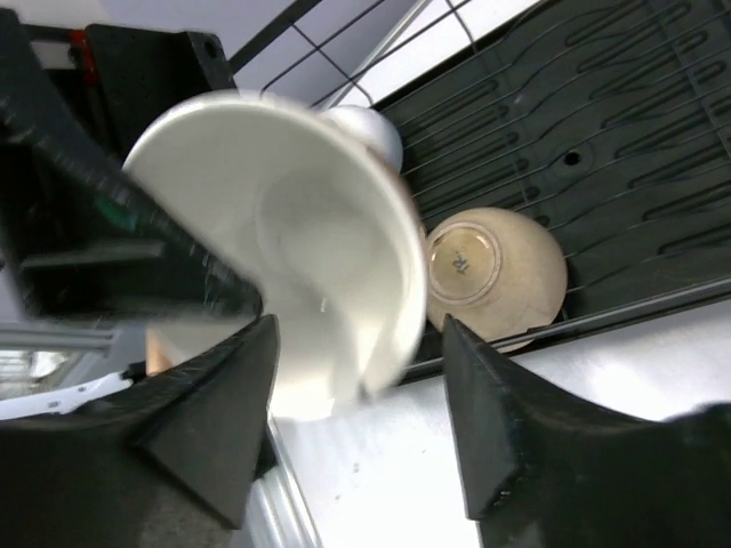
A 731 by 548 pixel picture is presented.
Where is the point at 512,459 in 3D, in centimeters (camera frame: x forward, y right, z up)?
(7.3, 2.2, -3.1)

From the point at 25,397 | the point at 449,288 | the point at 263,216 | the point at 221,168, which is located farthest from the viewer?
the point at 25,397

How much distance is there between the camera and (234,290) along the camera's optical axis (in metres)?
0.14

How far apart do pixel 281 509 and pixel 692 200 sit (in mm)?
511

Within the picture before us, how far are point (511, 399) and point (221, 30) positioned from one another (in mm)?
554

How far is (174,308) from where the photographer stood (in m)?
0.15

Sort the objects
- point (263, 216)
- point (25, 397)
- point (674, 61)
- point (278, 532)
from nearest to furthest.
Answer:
1. point (263, 216)
2. point (674, 61)
3. point (25, 397)
4. point (278, 532)

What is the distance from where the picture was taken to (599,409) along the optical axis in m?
0.08

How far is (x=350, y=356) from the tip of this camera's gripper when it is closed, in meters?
0.03

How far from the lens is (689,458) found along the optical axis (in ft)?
0.12

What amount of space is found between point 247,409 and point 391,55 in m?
0.49

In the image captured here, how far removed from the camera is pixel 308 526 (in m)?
0.49

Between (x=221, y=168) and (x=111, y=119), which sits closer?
(x=221, y=168)

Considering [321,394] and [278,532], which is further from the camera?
[278,532]

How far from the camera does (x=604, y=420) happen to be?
0.07m

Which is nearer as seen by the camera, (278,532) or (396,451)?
(396,451)

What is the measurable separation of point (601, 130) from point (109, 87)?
1.180 ft

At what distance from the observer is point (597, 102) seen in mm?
381

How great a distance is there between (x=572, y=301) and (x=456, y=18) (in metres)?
0.33

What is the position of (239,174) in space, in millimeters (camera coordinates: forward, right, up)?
(158, -48, 34)

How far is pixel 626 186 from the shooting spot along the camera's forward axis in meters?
0.36

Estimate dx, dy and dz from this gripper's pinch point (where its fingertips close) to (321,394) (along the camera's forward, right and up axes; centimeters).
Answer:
(2.1, -1.5, -2.8)

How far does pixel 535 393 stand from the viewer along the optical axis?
8.3cm

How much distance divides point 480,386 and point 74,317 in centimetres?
14.2

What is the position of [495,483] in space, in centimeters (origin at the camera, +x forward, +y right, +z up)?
(8.3, 2.2, -4.0)

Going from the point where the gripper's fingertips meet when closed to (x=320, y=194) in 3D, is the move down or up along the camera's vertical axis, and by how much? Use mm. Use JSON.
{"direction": "up", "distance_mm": 46}

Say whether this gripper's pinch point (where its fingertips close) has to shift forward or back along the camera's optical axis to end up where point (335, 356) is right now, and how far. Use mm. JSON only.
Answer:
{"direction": "forward", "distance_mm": 29}
